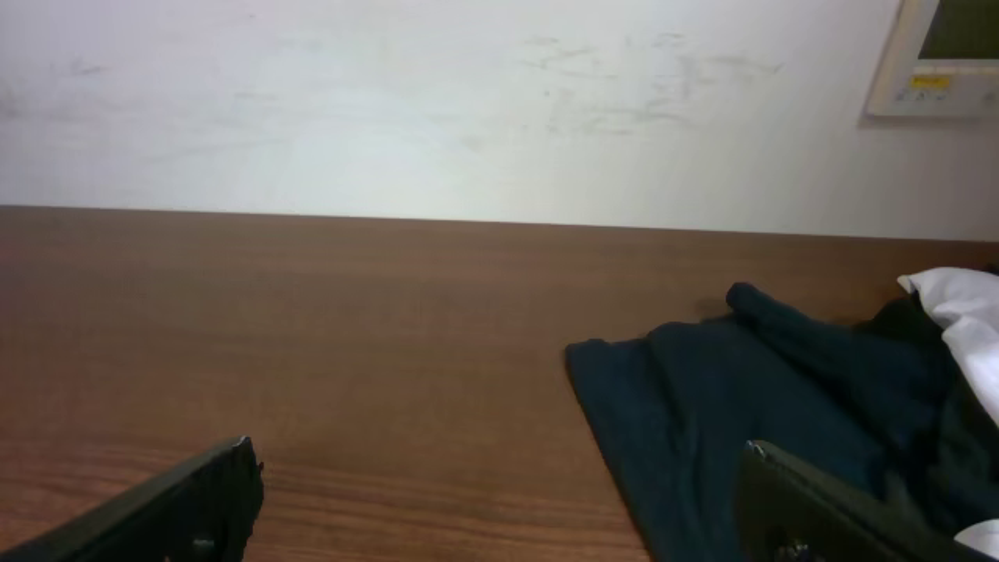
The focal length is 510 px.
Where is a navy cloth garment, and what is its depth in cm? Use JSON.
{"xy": [834, 391], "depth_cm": 34.4}
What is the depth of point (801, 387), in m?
0.348
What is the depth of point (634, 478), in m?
0.298
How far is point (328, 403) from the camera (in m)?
0.356
